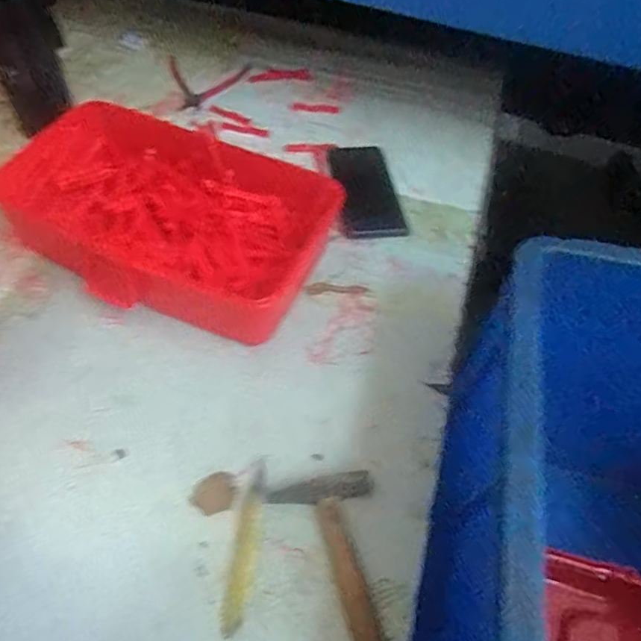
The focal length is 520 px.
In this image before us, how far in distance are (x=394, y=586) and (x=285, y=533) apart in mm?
96

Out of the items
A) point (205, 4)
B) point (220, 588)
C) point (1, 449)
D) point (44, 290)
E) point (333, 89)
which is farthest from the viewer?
point (205, 4)

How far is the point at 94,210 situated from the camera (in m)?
0.57

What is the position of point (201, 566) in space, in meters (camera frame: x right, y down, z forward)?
(-0.097, 0.201, 0.406)

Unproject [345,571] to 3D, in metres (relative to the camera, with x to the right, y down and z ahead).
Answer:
(0.020, 0.205, 0.416)

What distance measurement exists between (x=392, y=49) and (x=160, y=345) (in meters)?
0.65

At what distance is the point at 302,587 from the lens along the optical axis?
40.6 centimetres

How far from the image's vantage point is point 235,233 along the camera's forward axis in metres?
0.57

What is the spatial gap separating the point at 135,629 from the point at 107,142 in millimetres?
520

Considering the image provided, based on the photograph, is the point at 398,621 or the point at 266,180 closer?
the point at 398,621

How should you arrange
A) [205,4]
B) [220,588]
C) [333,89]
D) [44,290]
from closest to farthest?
[220,588] → [44,290] → [333,89] → [205,4]

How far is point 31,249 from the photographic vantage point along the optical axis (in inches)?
22.63

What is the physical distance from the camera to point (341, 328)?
0.56 m

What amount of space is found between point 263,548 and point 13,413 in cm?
27.3

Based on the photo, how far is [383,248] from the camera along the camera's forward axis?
0.63 m

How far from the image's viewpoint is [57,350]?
51.1 centimetres

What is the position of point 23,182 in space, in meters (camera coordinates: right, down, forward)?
(-0.339, -0.157, 0.565)

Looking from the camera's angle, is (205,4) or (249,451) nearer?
(249,451)

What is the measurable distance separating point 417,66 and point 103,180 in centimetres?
55.4

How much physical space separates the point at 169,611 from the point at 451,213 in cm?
54.7

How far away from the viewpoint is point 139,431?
0.47m

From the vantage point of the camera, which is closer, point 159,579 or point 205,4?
point 159,579

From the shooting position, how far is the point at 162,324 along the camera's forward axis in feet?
1.75
